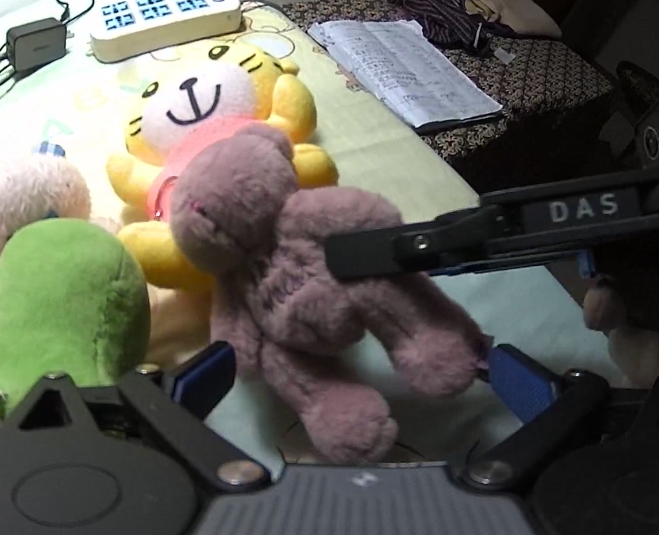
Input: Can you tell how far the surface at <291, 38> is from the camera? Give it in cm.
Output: 41.6 cm
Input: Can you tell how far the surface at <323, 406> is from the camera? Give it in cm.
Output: 15.8 cm
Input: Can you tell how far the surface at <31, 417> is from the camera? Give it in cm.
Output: 7.3 cm
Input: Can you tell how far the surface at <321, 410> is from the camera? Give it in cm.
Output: 15.8 cm
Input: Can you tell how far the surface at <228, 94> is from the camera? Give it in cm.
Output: 24.0 cm
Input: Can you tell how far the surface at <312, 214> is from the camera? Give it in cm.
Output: 15.8 cm
